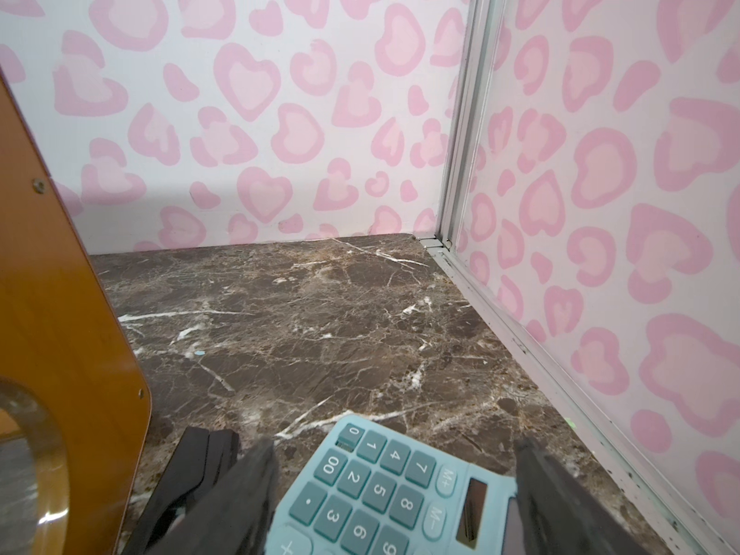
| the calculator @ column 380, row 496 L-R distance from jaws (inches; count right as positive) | -0.3 |
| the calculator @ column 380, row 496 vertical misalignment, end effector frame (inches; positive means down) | +3.6 |
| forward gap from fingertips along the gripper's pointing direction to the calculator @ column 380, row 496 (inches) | 1.6 |
